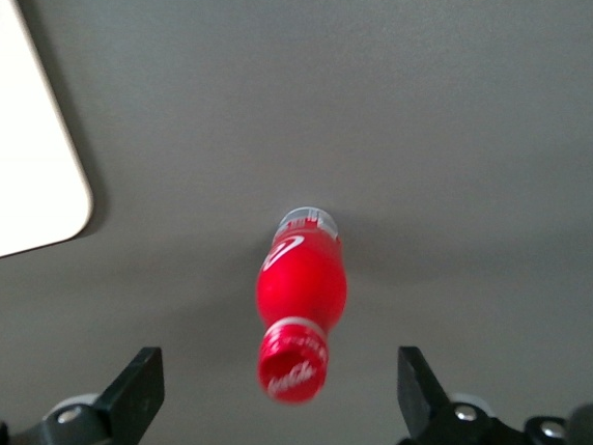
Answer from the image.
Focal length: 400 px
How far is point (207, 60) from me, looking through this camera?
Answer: Its depth is about 0.292 m.
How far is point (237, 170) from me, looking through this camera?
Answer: Its depth is about 0.311 m.
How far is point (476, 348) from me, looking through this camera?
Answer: Its depth is about 0.340 m.
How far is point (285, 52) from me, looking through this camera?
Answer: Its depth is about 0.290 m.
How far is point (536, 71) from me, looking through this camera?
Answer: Its depth is about 0.287 m.
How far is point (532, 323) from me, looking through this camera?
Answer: Its depth is about 0.334 m.
